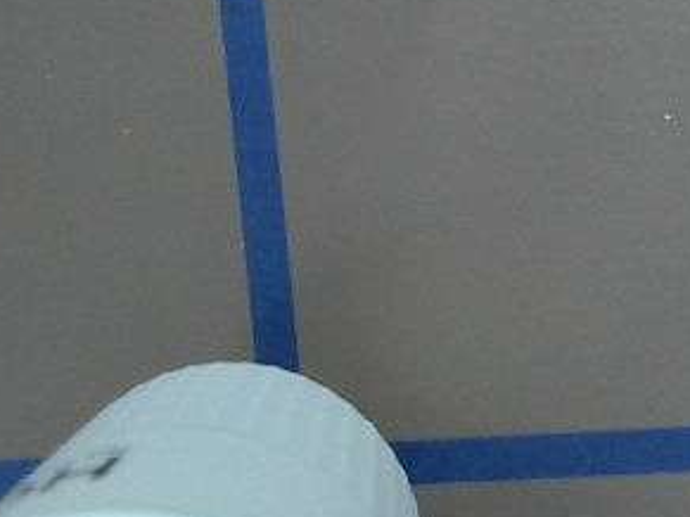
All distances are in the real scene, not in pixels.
[request] Let me check the distance from the spot at 378,266 to the spot at 378,484.
[reply] 3.7 in
[request] Let me check the distance from the spot at 216,307 to the spot at 5,88.
[reply] 2.8 in
[request] Let me check the distance from the spot at 499,311 to the spot at 439,60.
[reply] 2.3 in
[request] Is it the case that the spot at 378,484 lies farther from the camera than the spot at 216,307?
[reply] no
[request] How far away does the spot at 126,383 sit from the point where this was shot?
[reply] 10.2 in
[request] Report the depth value at the spot at 378,266.
[reply] 9.8 in
[request] Find the distance between the spot at 439,60 and the camera.
[reply] 9.5 in
[request] what is distance of the spot at 499,311 to the camera
[reply] 9.7 in
